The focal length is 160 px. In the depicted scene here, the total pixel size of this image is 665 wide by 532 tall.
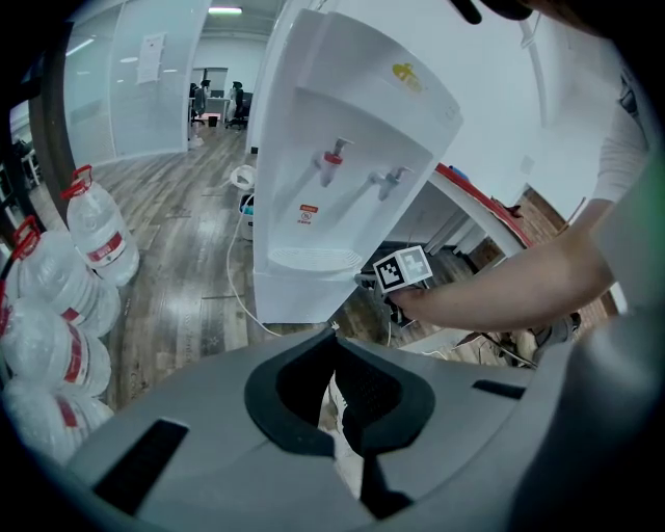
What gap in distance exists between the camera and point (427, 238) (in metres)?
1.430

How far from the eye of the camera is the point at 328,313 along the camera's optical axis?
62.5 centimetres

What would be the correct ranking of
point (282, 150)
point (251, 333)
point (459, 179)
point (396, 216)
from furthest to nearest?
point (251, 333) > point (459, 179) > point (396, 216) > point (282, 150)

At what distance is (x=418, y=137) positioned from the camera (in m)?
0.185

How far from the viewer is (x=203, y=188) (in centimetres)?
105.2

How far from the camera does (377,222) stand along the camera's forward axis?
342mm

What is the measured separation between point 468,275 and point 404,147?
2.324 meters

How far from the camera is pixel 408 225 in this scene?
1.168 metres

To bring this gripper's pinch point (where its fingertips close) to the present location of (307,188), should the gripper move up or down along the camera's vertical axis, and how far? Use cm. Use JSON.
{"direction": "up", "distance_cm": 17.7}

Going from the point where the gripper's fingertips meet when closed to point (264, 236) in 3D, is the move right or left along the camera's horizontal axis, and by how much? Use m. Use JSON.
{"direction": "left", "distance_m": 0.132}

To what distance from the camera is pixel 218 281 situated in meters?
0.659

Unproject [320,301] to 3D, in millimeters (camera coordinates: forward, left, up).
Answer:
(523, 41, -136)

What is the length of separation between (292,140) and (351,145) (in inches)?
3.21

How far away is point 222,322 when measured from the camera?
55.7 cm

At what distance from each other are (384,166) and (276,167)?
17.1 centimetres

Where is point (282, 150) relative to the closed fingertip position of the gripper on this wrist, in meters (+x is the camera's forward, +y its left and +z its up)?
(0.062, 0.073, 0.198)

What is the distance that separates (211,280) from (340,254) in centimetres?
66.6

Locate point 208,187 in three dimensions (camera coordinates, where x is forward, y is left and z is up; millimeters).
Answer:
(1082, 1083, 650)

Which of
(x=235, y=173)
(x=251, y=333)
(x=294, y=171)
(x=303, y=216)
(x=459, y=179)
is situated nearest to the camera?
(x=294, y=171)

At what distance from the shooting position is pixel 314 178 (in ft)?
0.774

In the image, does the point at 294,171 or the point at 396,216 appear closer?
the point at 294,171

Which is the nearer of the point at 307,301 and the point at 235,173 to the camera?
the point at 307,301

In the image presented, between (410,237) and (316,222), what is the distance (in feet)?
4.093

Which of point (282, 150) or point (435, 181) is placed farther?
point (435, 181)

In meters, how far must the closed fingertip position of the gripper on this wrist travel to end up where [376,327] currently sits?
0.794

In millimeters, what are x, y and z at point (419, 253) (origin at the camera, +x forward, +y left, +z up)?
(274, -163, 17)

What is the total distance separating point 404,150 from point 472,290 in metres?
0.246
